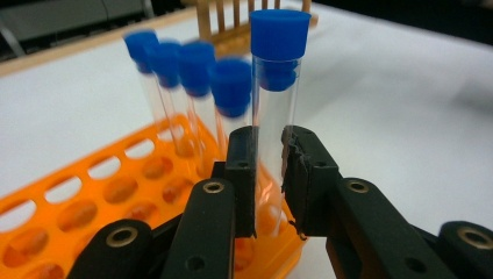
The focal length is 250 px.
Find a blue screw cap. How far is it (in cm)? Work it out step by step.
Pixel: (162, 52)
Opposite edges: (163, 41), (163, 86)
Apparent span = 86 - 41 = 45 px
Real span ≈ 2.1 cm
Depth = focal length * real span / apparent span = 250 * 2.1 / 45 = 11.7 cm
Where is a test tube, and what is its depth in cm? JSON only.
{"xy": [279, 26], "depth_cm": 5.8}
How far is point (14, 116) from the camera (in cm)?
25.9
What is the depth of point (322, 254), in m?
0.16
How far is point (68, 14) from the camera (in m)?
1.40
